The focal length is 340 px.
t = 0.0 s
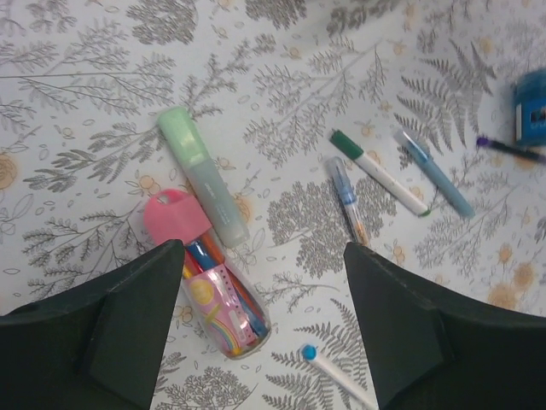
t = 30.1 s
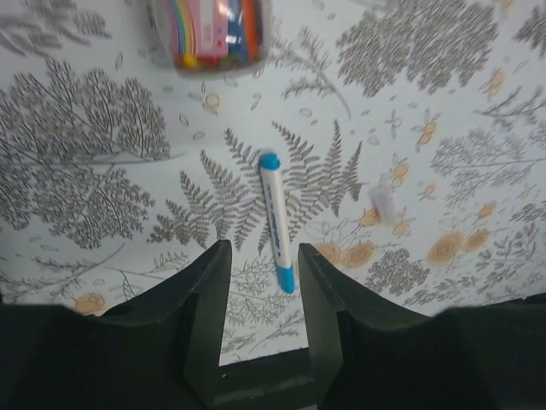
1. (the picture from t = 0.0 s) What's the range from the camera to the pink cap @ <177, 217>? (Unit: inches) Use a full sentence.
The pink cap @ <177, 217> lies at roughly 9.2 inches from the camera.
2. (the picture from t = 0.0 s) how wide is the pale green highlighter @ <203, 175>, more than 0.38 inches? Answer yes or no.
yes
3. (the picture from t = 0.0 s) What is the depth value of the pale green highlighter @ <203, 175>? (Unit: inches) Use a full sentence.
In camera coordinates, the pale green highlighter @ <203, 175> has a depth of 10.2 inches.
